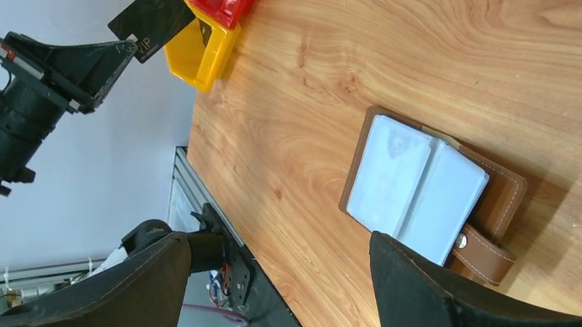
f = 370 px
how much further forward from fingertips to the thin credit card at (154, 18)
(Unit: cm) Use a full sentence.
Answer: Counting only the direction the gripper points, the thin credit card at (154, 18) is ahead of the jaw tips by 40.8 cm.
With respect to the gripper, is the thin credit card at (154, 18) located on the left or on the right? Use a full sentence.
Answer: In the photo, the thin credit card at (154, 18) is found to the left of the gripper.
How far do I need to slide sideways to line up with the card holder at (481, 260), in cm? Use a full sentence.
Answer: The side offset from the fingertips to the card holder works out to 13.2 cm to the right.
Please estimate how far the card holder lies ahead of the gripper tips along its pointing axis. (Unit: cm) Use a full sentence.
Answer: The forward offset of the card holder from the gripper's fingertips along the tool axis is 3.4 cm.
